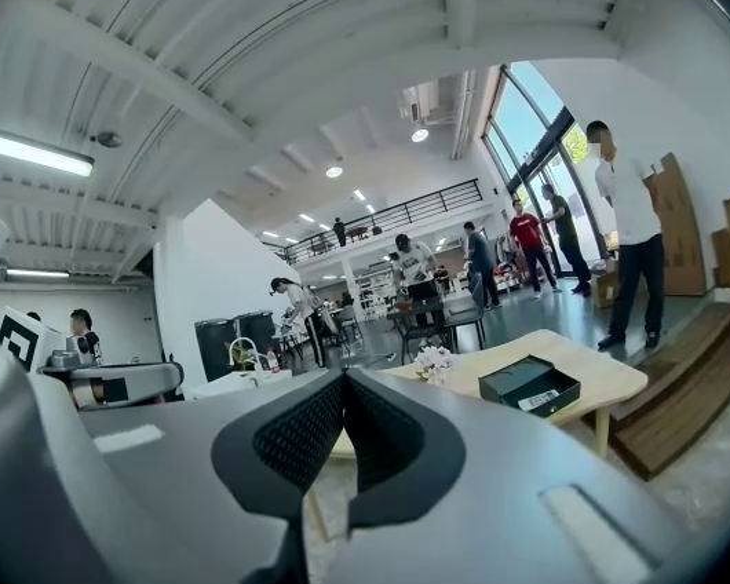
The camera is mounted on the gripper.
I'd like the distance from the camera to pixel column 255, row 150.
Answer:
The depth is 1.41 m.
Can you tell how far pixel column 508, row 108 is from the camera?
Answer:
I'd estimate 3.05 m.
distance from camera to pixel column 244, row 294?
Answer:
Around 3.62 m.
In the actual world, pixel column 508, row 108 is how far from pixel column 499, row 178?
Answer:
Best guess: 1.96 m.
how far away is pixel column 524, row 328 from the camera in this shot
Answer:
Roughly 2.33 m.
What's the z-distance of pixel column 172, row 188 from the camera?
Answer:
Somewhere near 1.61 m.
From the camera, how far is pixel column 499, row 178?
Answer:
Pixel column 499, row 178 sits about 4.74 m away.
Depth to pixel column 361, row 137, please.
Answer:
Pixel column 361, row 137 sits about 5.73 m away.
